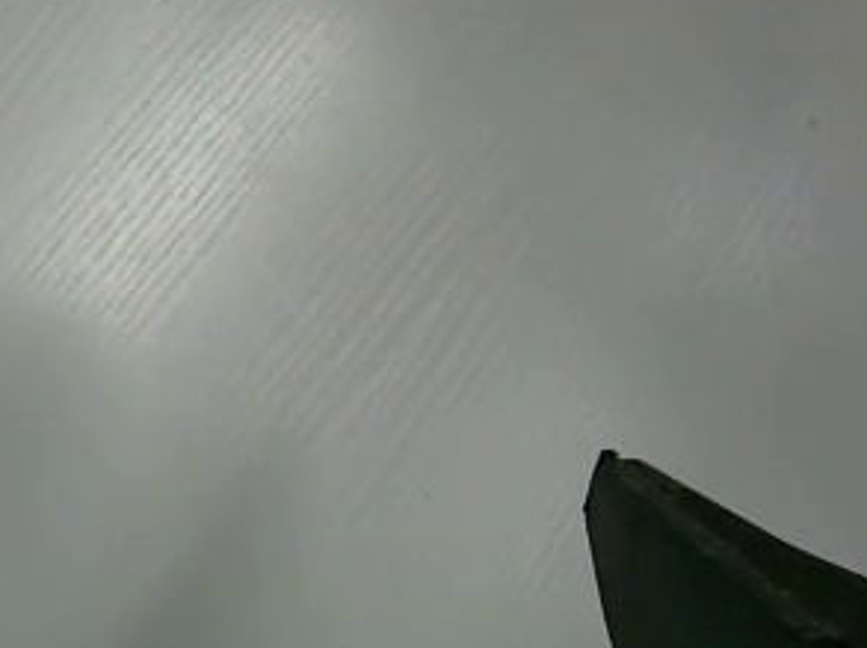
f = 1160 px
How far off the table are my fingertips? roughly 0.160 m
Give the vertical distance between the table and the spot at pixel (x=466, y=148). roughly 0.000 m
